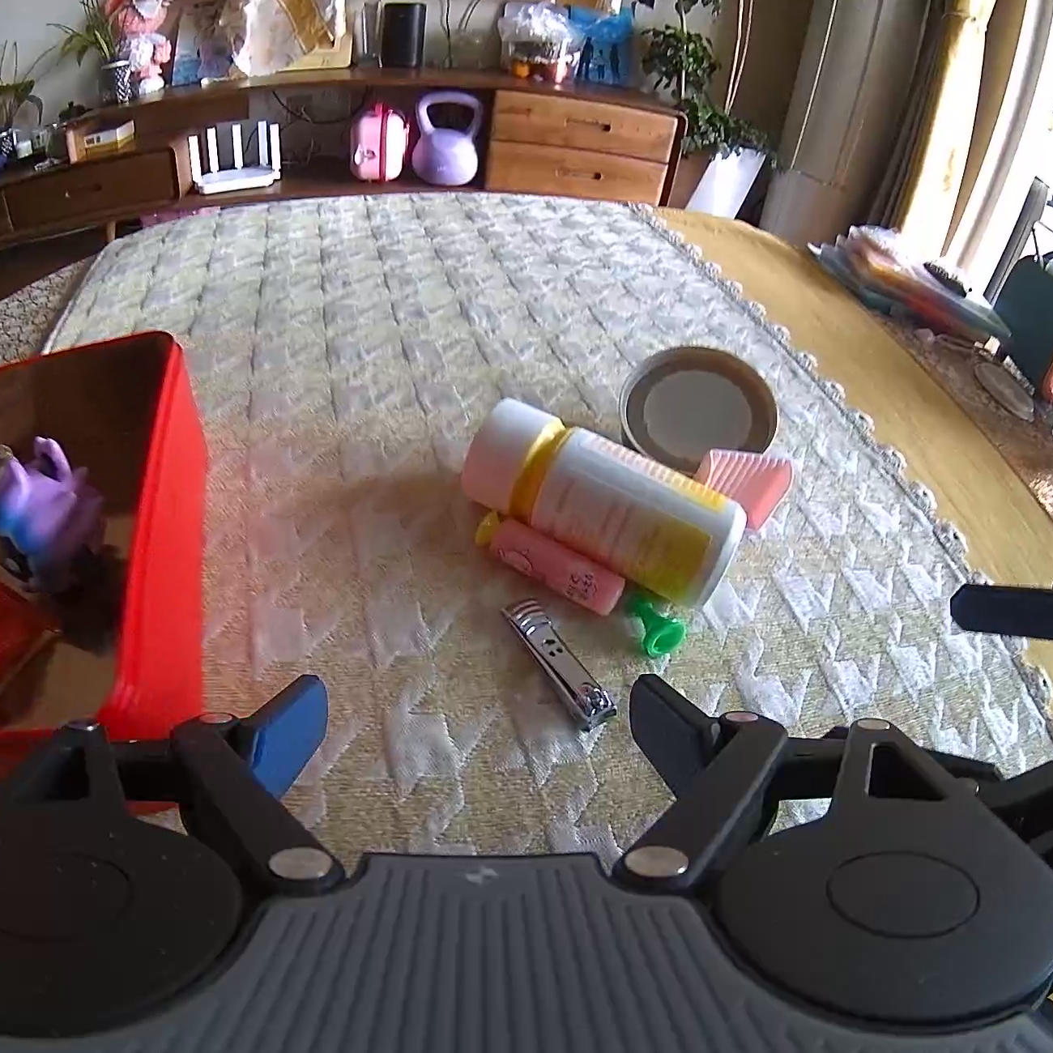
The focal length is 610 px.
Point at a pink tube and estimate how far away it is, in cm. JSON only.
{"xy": [556, 572], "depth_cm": 22.4}
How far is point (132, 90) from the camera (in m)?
1.143
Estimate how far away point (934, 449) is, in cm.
33.8
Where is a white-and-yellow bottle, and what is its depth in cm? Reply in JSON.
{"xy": [608, 511], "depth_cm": 21.3}
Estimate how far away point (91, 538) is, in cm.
18.9
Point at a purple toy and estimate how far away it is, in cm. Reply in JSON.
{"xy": [45, 507], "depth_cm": 17.1}
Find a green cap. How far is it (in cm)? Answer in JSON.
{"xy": [657, 628], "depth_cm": 21.2}
